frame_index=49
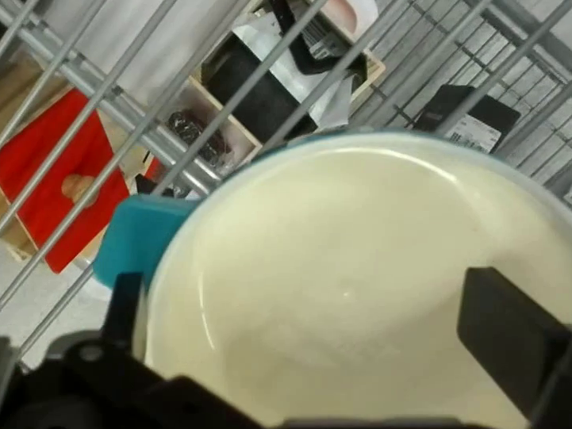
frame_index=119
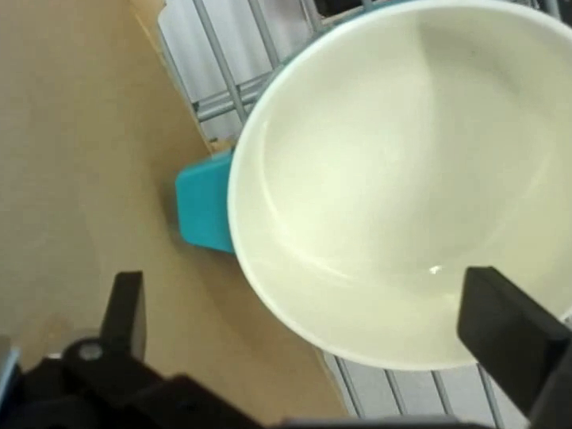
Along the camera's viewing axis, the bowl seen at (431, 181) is 23 cm out.
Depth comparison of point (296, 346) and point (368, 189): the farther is point (296, 346).
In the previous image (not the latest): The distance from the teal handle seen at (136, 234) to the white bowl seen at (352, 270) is 7 cm.
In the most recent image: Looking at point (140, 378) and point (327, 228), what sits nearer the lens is point (140, 378).
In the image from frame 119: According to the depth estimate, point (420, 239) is 23 cm from the camera.
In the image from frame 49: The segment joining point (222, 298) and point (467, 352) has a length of 8 cm.
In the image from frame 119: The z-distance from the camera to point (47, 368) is 11 cm.
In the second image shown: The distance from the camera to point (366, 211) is 23 cm.
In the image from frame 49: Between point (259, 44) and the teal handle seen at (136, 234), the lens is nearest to the teal handle seen at (136, 234).
